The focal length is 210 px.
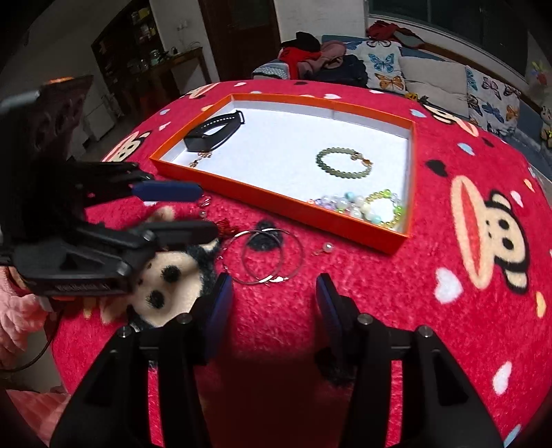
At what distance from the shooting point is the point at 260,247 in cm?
17.3

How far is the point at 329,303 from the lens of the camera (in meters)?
0.094

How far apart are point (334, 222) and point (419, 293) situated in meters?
0.090

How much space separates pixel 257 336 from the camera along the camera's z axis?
0.426 feet

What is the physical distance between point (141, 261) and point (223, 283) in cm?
4.8

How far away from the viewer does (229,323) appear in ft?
0.449

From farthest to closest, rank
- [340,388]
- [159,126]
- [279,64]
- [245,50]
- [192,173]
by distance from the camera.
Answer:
[245,50] > [279,64] > [159,126] > [192,173] > [340,388]

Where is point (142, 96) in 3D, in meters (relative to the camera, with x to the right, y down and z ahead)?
(-1.753, -1.673, 1.962)

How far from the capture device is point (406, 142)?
227 mm

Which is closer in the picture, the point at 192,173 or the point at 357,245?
the point at 357,245

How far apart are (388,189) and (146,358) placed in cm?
22.6

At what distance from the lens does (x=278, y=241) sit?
17.5 cm

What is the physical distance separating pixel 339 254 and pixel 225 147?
0.654 feet

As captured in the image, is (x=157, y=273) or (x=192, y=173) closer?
(x=157, y=273)

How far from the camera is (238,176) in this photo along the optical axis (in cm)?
22.5

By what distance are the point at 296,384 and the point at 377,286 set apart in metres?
0.091

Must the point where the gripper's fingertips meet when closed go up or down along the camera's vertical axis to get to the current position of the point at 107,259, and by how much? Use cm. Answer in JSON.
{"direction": "up", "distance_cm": 1.9}

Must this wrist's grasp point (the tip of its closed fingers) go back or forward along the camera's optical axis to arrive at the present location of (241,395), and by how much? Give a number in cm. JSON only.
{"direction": "back", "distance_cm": 2.5}

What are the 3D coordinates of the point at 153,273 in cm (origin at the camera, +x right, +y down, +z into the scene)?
(-11.4, 4.5, 16.8)

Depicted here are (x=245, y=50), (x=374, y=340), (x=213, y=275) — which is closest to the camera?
(x=374, y=340)

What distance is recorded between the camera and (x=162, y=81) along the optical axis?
209.3 centimetres

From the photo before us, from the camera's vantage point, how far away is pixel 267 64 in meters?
1.097

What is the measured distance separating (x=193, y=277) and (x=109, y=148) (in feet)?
11.351

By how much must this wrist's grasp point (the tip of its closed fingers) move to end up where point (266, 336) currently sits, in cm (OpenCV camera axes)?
(-0.8, 3.9, 0.0)

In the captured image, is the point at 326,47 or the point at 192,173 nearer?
the point at 192,173

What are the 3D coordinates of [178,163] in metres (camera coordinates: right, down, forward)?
(-0.137, -0.085, 0.262)

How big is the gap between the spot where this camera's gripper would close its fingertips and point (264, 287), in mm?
27
